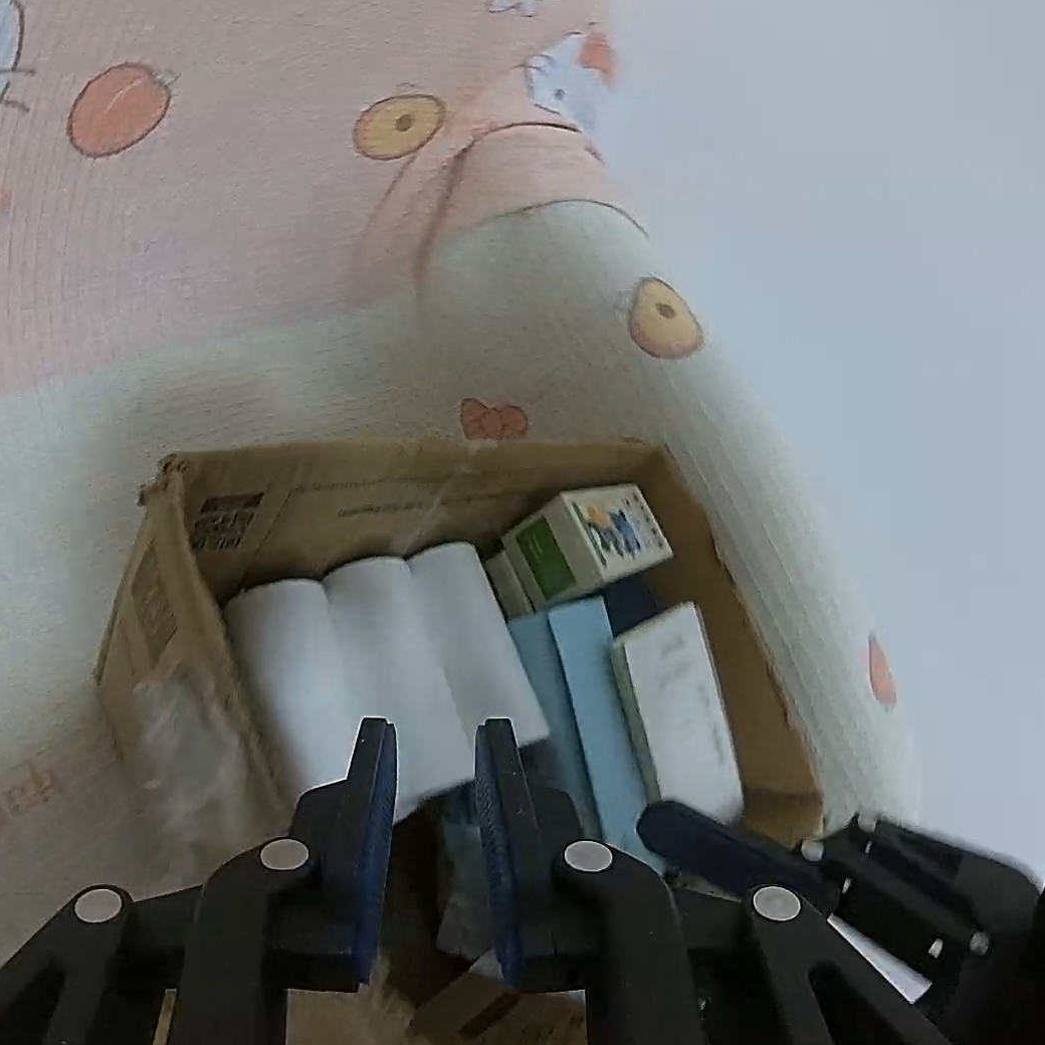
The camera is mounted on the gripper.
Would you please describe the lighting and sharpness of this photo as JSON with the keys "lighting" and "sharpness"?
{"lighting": "dim", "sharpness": "somewhat soft"}
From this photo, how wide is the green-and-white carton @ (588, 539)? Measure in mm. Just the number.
47
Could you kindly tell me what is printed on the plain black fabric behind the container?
The fabric isn't plain black; it is pale pink and off-white with a cartoon-style pattern.
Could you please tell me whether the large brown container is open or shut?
Open at the top
